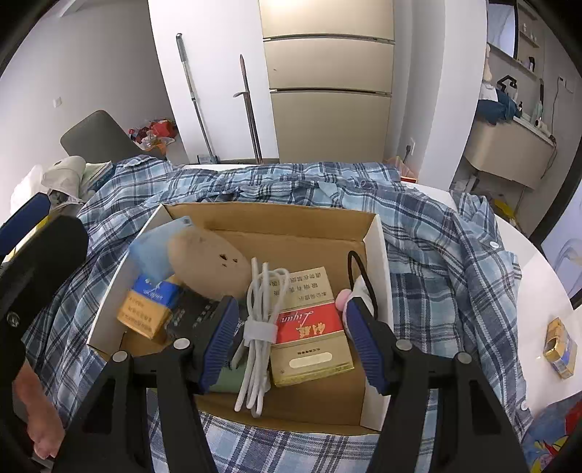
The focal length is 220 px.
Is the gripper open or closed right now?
It's open.

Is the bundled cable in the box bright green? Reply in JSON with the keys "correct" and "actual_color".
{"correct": false, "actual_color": "white"}

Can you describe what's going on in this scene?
Black gripper fingers reach over an open box holding a bundled white cable, small red and yellow packages, and a rounded brown item, among other things. The box sits on a rumpled blue plaid cloth. Behind it are pale cabinet-like panels, with a bit of clutter off to the sides.

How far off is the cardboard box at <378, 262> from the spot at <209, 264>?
5.4 inches.

